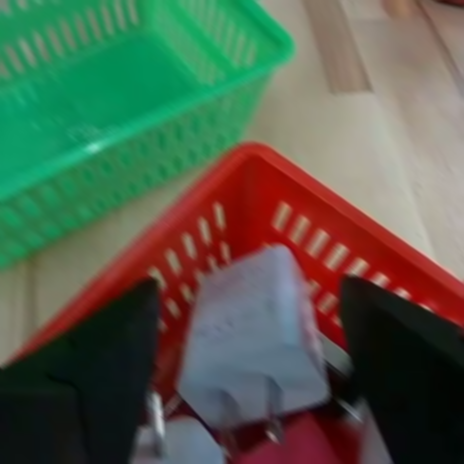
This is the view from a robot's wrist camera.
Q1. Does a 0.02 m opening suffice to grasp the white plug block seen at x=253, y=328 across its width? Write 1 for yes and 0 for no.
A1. 0

